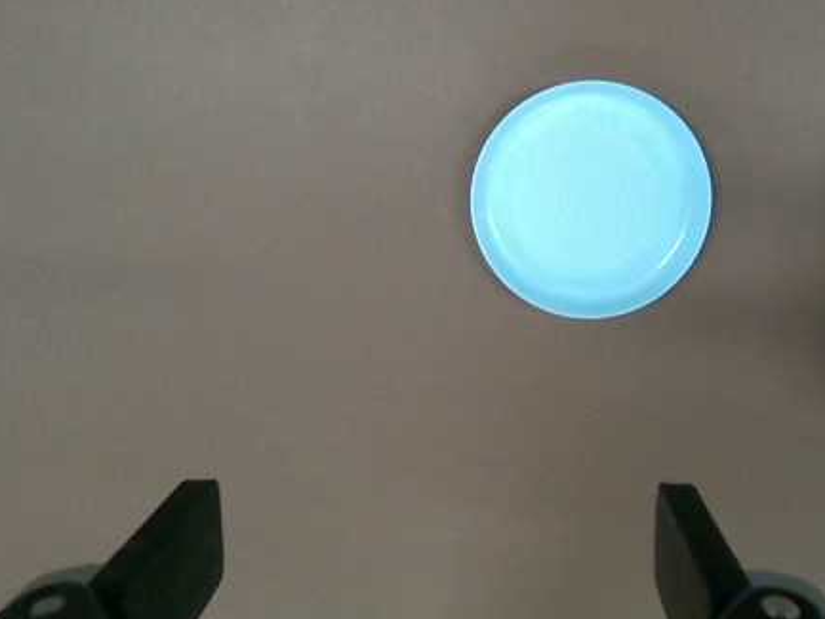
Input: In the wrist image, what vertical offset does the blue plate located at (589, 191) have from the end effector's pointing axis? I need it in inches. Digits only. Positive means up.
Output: 2.7
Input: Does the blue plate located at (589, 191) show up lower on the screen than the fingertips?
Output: no
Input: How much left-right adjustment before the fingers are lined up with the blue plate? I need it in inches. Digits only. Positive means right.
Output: 3.7
